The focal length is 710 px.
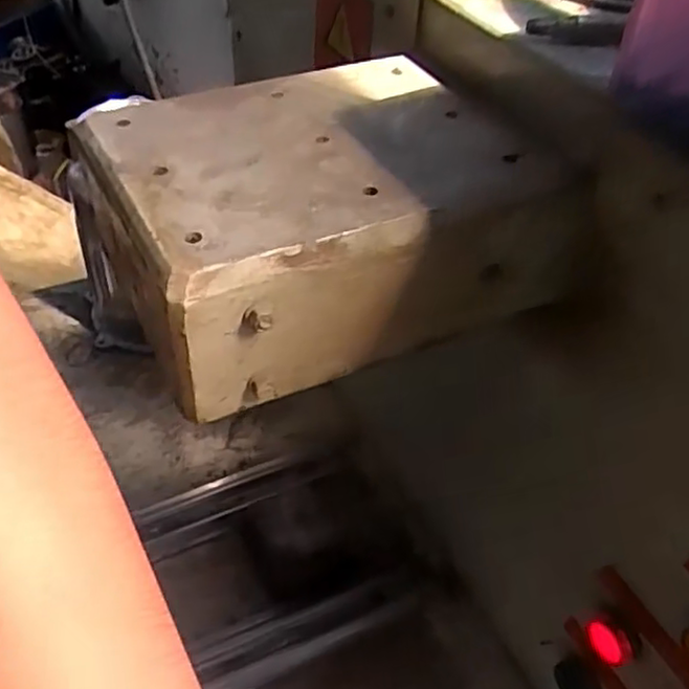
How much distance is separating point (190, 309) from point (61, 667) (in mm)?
131

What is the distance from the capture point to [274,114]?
1.188 ft

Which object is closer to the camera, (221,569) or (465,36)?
(465,36)

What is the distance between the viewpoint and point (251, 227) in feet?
0.95

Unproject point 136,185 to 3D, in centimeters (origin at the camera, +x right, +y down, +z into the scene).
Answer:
(-9.2, -7.0, 31.2)

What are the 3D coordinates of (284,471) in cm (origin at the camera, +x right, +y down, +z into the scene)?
(-5.5, 11.6, 65.1)

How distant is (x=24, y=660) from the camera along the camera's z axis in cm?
17.8

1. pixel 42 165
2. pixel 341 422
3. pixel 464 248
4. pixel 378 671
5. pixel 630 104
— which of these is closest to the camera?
pixel 630 104

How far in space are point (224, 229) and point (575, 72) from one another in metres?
0.20

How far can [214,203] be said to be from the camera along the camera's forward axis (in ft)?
0.99

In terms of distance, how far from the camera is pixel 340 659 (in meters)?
0.53

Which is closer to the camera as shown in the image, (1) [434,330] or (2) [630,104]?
(2) [630,104]

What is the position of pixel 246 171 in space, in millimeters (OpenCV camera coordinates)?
(-44, -78, 320)

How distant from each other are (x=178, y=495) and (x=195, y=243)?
1.316 feet

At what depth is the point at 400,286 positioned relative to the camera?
0.31 m

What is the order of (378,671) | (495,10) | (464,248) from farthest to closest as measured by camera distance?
(378,671), (495,10), (464,248)

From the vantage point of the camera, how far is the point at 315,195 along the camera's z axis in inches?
12.31

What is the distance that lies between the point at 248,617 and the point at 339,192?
1.235ft

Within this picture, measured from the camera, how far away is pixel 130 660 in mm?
197

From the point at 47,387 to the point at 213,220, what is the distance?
119mm

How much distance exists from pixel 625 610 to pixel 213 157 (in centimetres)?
33.5

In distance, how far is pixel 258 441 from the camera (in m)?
0.68

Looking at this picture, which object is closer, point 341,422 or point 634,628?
point 634,628
